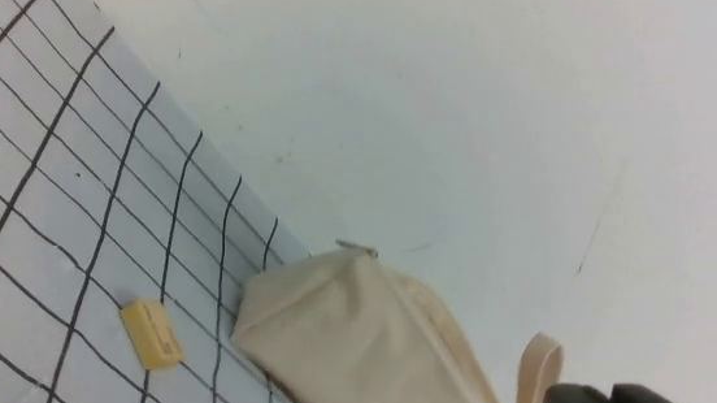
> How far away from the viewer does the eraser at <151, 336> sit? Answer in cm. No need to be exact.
39 cm
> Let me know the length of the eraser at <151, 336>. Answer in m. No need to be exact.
0.04 m
